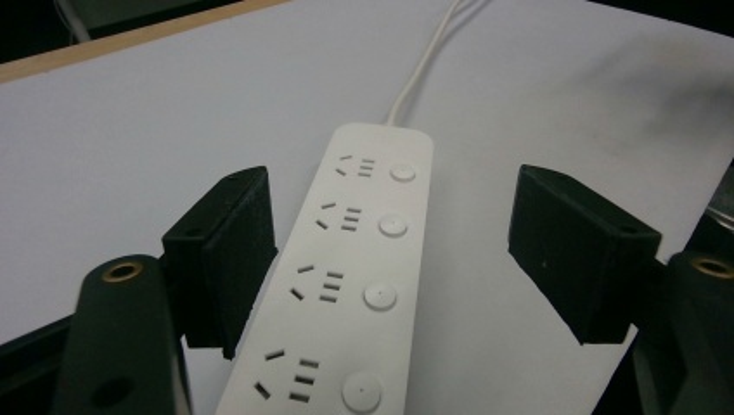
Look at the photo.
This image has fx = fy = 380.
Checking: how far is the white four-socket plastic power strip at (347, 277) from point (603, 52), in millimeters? 418
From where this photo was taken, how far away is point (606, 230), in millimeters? 75
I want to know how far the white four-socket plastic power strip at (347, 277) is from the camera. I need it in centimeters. 17.9
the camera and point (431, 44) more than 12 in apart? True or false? true
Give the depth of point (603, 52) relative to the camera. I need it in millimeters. 417
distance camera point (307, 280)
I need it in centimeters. 17.7
